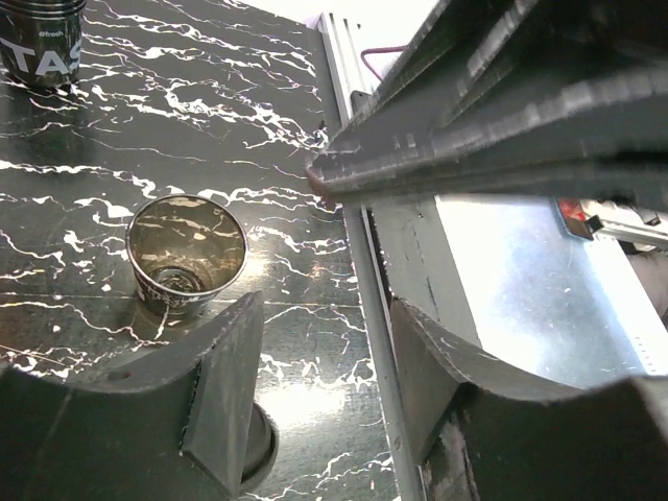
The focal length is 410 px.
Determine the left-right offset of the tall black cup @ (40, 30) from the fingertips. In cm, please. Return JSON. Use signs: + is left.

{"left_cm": 26.1}

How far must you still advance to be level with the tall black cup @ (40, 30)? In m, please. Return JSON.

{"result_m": 0.297}

